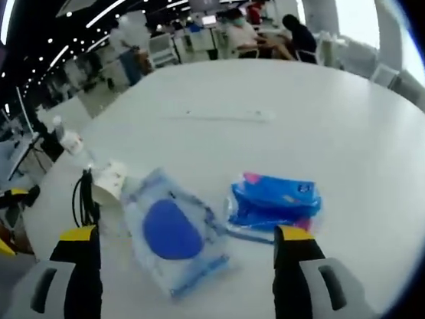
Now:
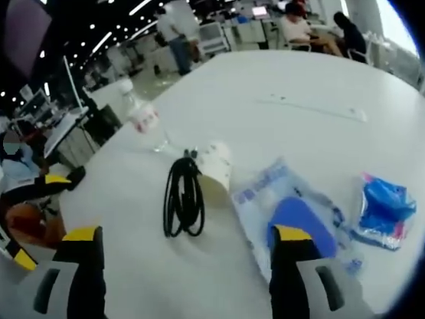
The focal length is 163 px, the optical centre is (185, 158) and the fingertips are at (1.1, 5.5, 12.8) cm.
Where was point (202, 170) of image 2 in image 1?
[97, 181]
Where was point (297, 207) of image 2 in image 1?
[168, 208]
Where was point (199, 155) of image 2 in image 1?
[96, 172]
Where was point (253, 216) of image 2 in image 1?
[135, 215]
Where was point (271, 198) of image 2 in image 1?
[148, 200]
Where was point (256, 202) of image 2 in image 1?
[138, 203]
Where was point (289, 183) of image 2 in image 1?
[165, 188]
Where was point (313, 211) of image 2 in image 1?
[183, 211]
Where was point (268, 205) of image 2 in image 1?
[146, 207]
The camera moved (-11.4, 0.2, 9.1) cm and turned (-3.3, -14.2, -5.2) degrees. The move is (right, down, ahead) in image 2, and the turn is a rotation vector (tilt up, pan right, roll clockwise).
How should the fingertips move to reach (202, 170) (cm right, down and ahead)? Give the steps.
Match in image 1: (97, 181)
Lens distortion: too large to triangulate
Depth by eye ≈ 20.0 cm
Right of the camera = (x - centre x) * depth / focal length = (202 - 185) * 20.0 / 163 = 2.1 cm
Down from the camera = (y - centre y) * depth / focal length = (170 - 158) * 20.0 / 163 = 1.5 cm
From the fingertips = (right, down, depth) - fingertips = (2.1, 1.5, 20.0) - (1.1, 5.5, 12.8) = (1.0, -4.0, 7.2) cm
Is that point where the fingertips would close? no
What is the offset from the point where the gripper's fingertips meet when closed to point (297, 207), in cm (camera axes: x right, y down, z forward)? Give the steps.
Match in image 1: (168, 208)
Lens distortion: too large to triangulate
Depth by eye ≈ 16.4 cm
Right of the camera ≈ 14.2 cm
Down from the camera ≈ 6.3 cm
From the fingertips = (right, down, depth) - fingertips = (14.2, 6.3, 16.4) - (1.1, 5.5, 12.8) = (13.1, 0.8, 3.6) cm
Is that point where the fingertips would close? no
